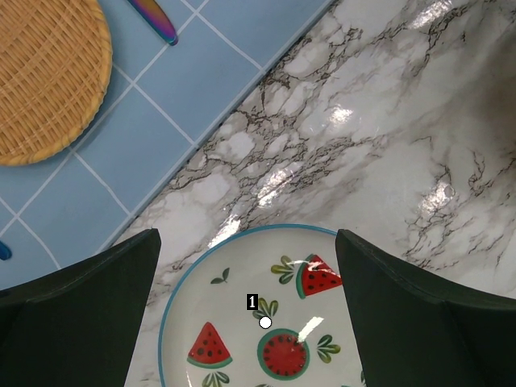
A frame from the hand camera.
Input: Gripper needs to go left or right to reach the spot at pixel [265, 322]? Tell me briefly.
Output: Hmm, right.
